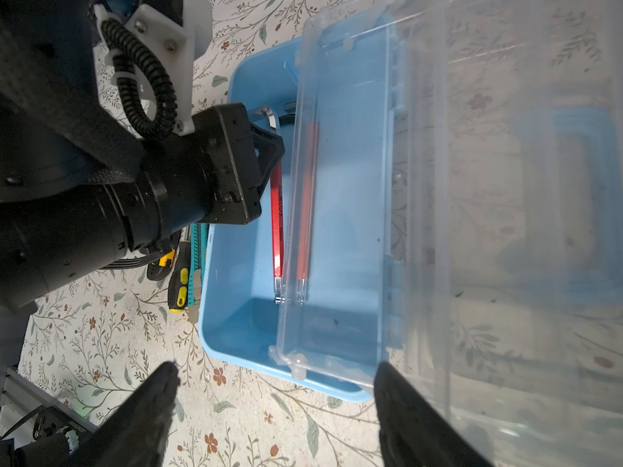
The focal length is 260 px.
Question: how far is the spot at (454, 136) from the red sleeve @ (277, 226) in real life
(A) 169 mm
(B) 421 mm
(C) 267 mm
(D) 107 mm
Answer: A

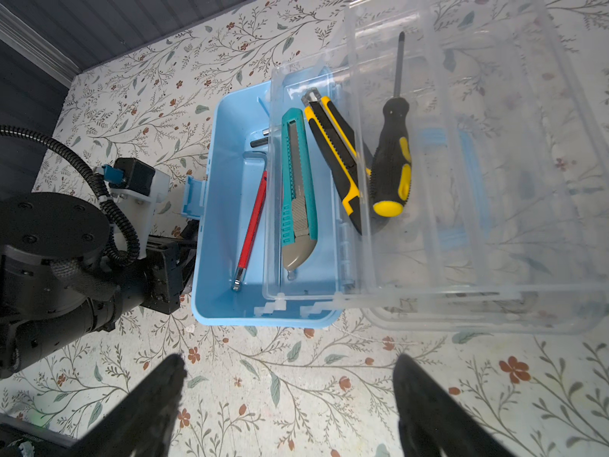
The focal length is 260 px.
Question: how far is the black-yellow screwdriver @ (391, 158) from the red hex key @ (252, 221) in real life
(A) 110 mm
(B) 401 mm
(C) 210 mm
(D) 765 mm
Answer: C

